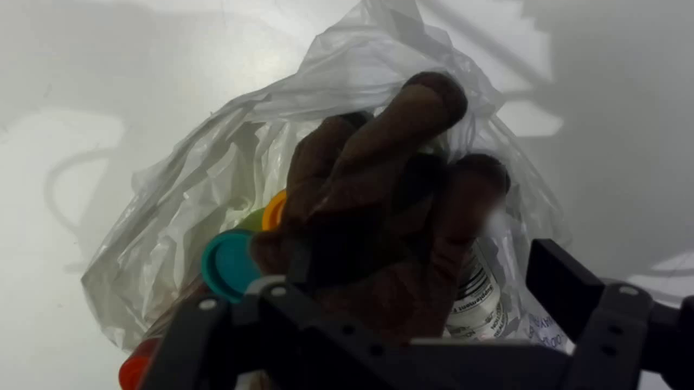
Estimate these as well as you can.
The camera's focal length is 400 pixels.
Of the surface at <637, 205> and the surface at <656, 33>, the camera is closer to the surface at <656, 33>.
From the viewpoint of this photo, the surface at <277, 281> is 4.7 in away.
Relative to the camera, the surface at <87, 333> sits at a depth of 14.0 in.
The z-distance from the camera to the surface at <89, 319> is 13.7 in.
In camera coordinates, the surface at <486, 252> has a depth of 9.7 in.
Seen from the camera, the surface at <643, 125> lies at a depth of 9.2 in.
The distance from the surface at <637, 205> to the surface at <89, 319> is 17.0 in.
